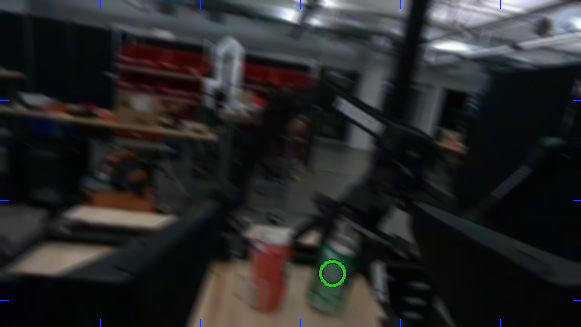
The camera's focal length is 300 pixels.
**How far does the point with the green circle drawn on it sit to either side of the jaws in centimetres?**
right by 5.3 centimetres

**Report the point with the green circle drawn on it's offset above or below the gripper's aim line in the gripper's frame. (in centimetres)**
down by 26.5 centimetres

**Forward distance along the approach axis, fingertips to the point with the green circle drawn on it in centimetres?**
28.7 centimetres

